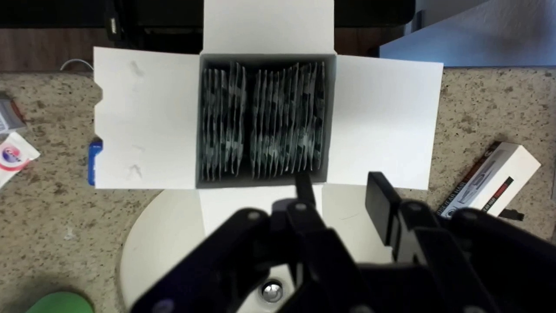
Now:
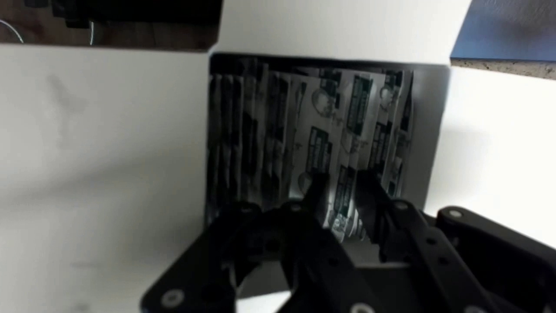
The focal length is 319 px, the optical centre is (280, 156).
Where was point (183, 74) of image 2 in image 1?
[198, 72]
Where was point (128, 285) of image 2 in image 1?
[170, 177]
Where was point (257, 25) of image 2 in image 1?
[233, 47]
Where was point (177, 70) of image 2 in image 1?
[195, 70]
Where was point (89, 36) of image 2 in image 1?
hidden
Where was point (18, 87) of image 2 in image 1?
[128, 76]
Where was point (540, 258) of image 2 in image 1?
on the gripper
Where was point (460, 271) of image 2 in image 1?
on the gripper
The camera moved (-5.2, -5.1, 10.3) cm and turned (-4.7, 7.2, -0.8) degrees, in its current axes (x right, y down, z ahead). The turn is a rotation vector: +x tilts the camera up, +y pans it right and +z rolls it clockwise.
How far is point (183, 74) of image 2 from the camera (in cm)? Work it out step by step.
Same point in image 1: (198, 72)
Lens distortion: small
Corrected for the turn = (198, 72) rotated by (4.7, -7.2, 0.8) degrees = (152, 38)
Disparity in y = 38 - 74 = -36 px
Pixels from centre = 38 - 156 = -118 px
Depth = (focal length × move down - pixels from centre × move ahead) / disparity = (319 × (-5.1) - (-118) × 10.3) / (-36) = (-1626.9 - (-1215.4)) / (-36) = -411.5 / (-36) = 11.4 cm
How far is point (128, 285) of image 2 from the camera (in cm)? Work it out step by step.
Same point in image 1: (170, 177)
Lens distortion: small
Corrected for the turn = (170, 177) rotated by (4.7, -7.2, 0.8) degrees = (123, 149)
Disparity in y = 149 - 285 = -136 px
Pixels from centre = 149 - 156 = -7 px
Depth = (focal length × move down - pixels from centre × move ahead) / disparity = (319 × (-5.1) - (-7) × 10.3) / (-136) = (-1626.9 - (-72.1)) / (-136) = -1554.8 / (-136) = 11.4 cm
